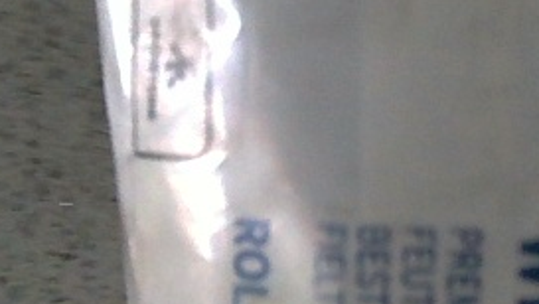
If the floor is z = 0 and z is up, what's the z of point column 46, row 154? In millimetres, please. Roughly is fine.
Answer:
Roughly 0 mm.
